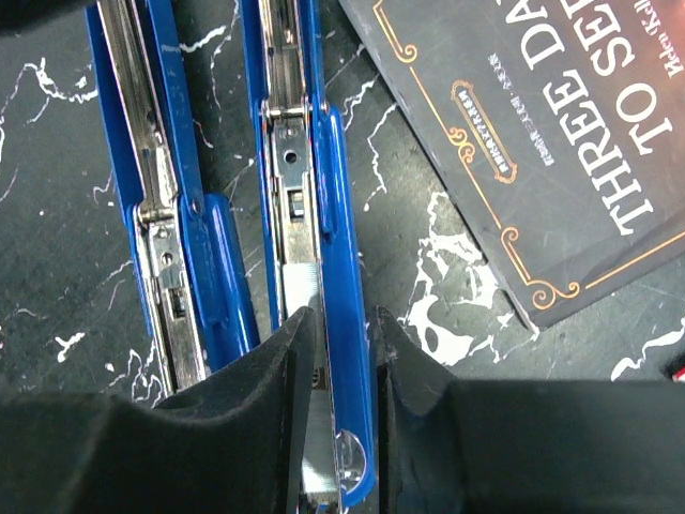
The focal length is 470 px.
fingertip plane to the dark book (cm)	5.5
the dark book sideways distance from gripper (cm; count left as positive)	-9.5
